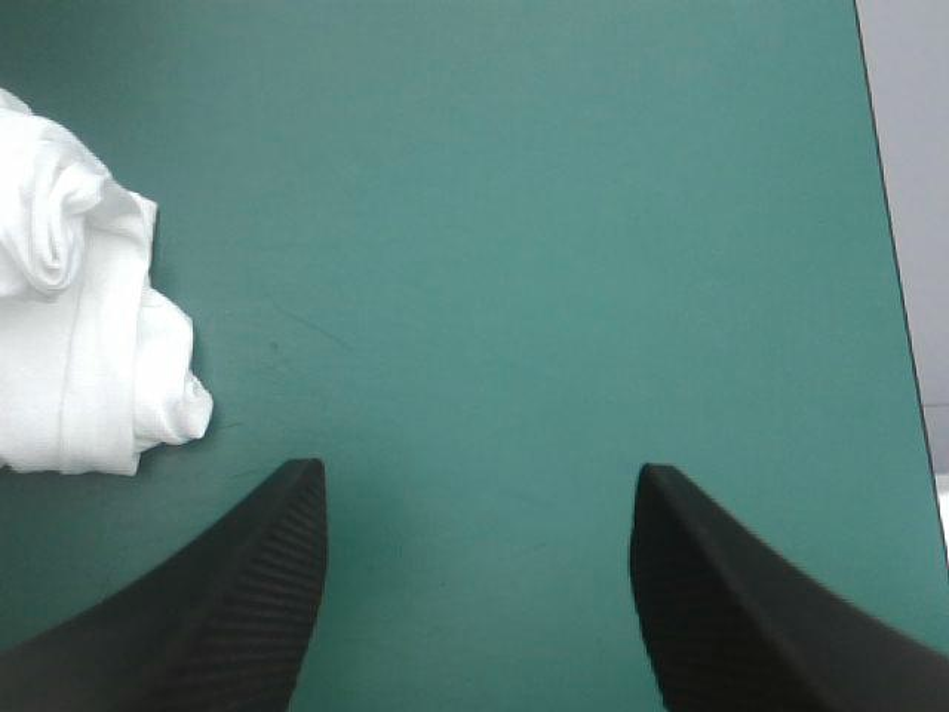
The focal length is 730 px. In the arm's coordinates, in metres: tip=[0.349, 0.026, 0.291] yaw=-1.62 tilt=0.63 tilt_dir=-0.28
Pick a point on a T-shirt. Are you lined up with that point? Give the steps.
T-shirt: pixel (74, 341)
Going straight down, the gripper lands at: (391, 510)
Error right in the image ≈ -0.133 m
Error up in the image ≈ 0.066 m
Image right, in the arm's axes = (cos(yaw), sin(yaw)) = (cos(-1.62), sin(-1.62)) = (-0.049, -0.999)
Image up, in the arm's axes = (-sin(yaw), cos(yaw)) = (0.999, -0.049)
Move = error right × image right + error up × image up = -0.133 × (-0.049, -0.999) + 0.066 × (0.999, -0.049) = (0.072, 0.130) m
New position = tip + move = (0.349, 0.026) + (0.072, 0.130) = (0.421, 0.156) m
Length of the move = √(0.072² + 0.130²) = 0.149 m
Lined up (within 0.02 m)? 0.149 ≥ 0.02, so no
